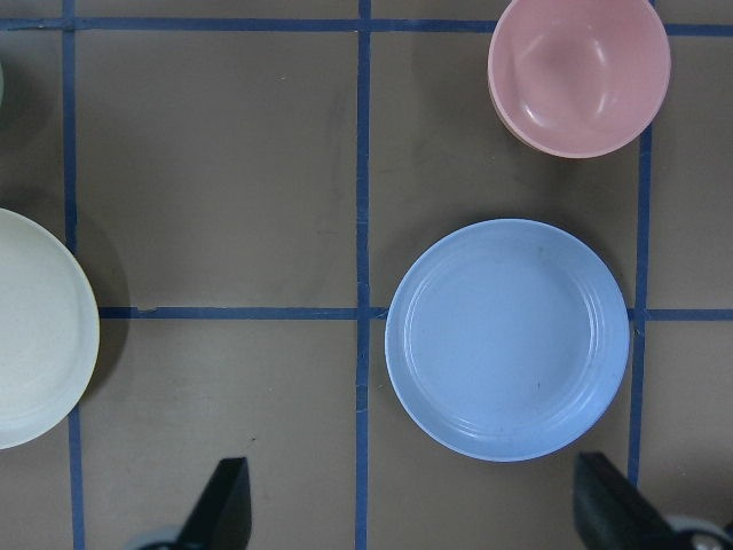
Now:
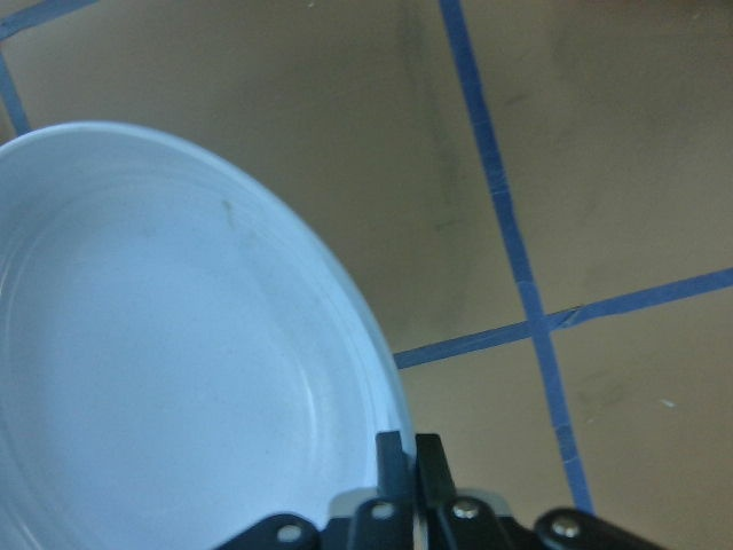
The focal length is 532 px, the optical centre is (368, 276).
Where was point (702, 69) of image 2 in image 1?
[490, 188]
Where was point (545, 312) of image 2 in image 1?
[370, 304]
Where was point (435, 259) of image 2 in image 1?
[312, 251]
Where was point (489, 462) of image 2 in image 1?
[309, 398]
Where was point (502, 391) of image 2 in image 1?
[330, 350]
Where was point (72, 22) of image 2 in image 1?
[132, 35]
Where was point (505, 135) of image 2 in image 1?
[374, 190]
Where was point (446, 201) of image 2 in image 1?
[329, 217]
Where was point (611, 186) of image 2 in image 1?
[426, 238]
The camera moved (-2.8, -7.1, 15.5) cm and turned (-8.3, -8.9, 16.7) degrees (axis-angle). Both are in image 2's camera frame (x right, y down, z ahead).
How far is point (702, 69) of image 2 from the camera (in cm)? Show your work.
Match in image 1: (490, 188)
Lens distortion: small
Without the rotation = (490, 188) rotated by (8.3, 8.9, -16.7) degrees = (541, 54)
Disparity in x = 541 − 702 = -161 px
Pixels from centre = 541 − 368 = 173 px
Depth = (focal length × move right − pixels from centre × move ahead) ÷ disparity = (532 × (-2.8) − 173 × 15.5) ÷ (-161) = (-1489.6 − 2681.5) ÷ (-161) = -4171.1 ÷ (-161) = 25.9 cm
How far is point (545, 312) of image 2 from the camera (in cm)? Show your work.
Match in image 1: (370, 304)
Lens distortion: small
Without the rotation = (370, 304) rotated by (8.3, 8.9, -16.7) degrees = (449, 214)
Disparity in y = 214 − 312 = -98 px
Pixels from centre = 214 − 276 = -62 px
Depth = (focal length × move down − pixels from centre × move ahead) ÷ disparity = (532 × (-7.1) − (-62) × 15.5) ÷ (-98) = (-3777.2 − (-961)) ÷ (-98) = -2816.2 ÷ (-98) = 28.7 cm
